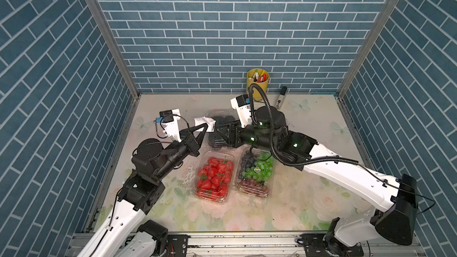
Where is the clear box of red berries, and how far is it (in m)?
(215, 171), 0.871 m
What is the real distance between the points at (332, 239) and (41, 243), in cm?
87.9
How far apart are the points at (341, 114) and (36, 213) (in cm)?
131.7
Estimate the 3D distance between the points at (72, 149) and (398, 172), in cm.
123.4
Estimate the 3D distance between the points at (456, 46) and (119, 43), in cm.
126.7
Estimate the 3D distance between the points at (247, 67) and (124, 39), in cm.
60.9
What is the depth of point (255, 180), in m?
0.853
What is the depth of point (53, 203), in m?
0.687
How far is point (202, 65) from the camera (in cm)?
113.1
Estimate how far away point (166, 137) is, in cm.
58.2
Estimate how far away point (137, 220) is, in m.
0.492
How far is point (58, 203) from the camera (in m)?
0.702
